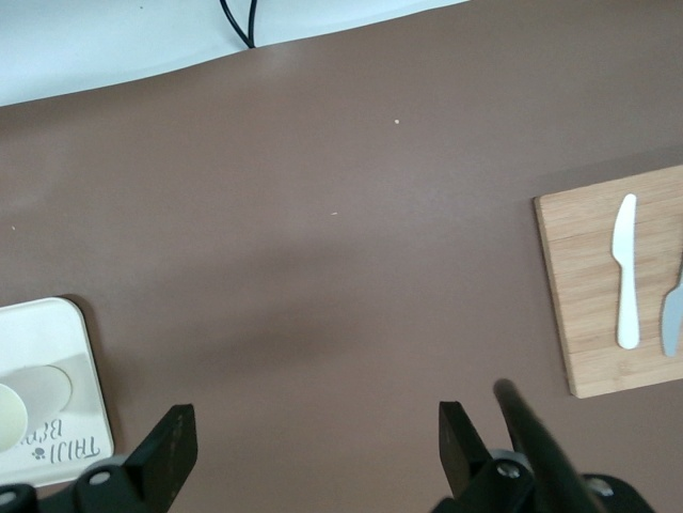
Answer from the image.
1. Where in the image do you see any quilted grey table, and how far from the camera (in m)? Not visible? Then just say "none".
none
